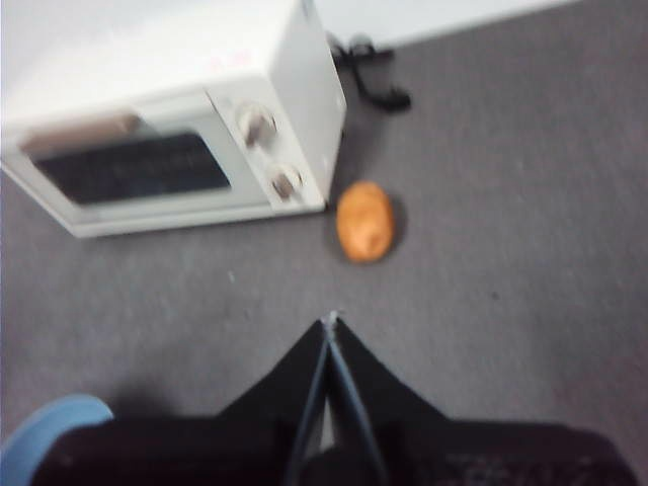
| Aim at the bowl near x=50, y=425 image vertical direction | down |
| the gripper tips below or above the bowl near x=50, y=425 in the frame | above |
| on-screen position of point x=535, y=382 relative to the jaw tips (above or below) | below |
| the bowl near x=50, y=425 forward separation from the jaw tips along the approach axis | 8.2 inches |
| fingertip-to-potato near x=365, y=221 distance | 12.7 inches |
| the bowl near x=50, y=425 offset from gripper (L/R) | left 10.0 inches |
